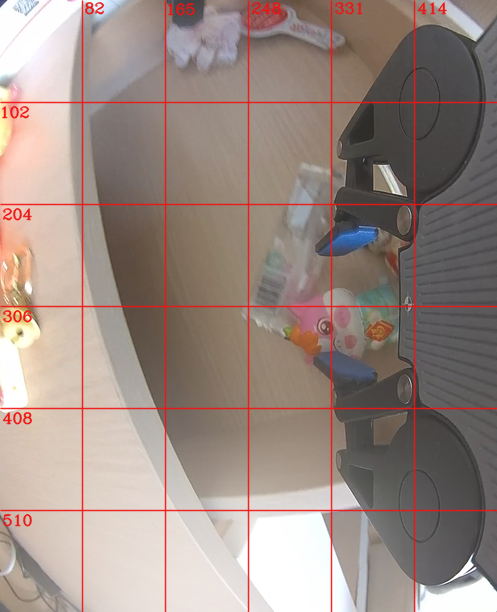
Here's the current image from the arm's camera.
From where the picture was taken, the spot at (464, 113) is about 3.7 cm away.
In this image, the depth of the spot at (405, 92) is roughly 5.2 cm.
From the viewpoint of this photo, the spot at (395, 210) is 6.6 cm away.
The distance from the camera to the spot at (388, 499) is 6.0 cm.
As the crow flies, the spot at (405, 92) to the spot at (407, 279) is 4.9 cm.
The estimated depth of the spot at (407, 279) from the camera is 6.3 cm.
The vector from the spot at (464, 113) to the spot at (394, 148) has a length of 2.5 cm.
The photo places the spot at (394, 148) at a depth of 6.2 cm.
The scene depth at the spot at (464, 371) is 4.5 cm.
